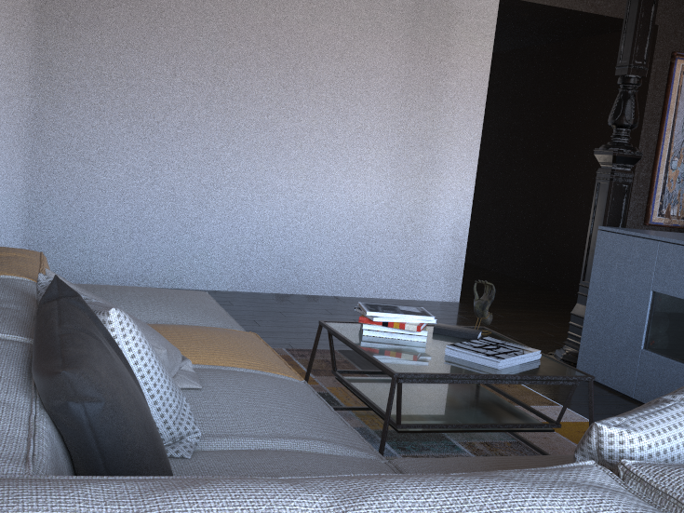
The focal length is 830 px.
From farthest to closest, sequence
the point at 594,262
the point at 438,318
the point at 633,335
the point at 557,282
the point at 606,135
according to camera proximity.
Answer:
1. the point at 557,282
2. the point at 606,135
3. the point at 438,318
4. the point at 594,262
5. the point at 633,335

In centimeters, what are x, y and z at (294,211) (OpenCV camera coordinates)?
(-36, -33, 620)

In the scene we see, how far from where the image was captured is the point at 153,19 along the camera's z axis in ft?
18.6

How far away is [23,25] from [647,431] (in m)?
5.12

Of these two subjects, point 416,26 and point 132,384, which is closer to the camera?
point 132,384

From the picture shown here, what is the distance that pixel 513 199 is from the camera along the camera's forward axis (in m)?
8.94

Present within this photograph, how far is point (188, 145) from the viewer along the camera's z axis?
586cm

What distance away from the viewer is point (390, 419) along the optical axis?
2747mm

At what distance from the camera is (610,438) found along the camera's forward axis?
1319 mm

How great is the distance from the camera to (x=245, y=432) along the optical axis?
6.25 feet

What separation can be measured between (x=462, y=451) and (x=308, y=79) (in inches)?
144

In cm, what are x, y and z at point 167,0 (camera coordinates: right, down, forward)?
(-120, -175, 567)

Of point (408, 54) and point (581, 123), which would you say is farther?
point (581, 123)

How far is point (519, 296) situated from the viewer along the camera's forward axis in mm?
7487

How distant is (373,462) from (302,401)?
392mm

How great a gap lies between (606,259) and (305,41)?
2.78 meters

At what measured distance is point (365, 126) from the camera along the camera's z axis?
629 centimetres

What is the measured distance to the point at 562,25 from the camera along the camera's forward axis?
7475 mm

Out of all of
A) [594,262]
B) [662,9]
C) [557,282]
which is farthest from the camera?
[557,282]

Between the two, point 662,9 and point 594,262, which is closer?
point 594,262

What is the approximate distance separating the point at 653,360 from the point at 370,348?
1.87 m

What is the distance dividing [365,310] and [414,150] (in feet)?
11.5

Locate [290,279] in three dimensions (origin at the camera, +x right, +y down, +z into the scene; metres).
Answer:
(-0.39, 0.18, 6.27)
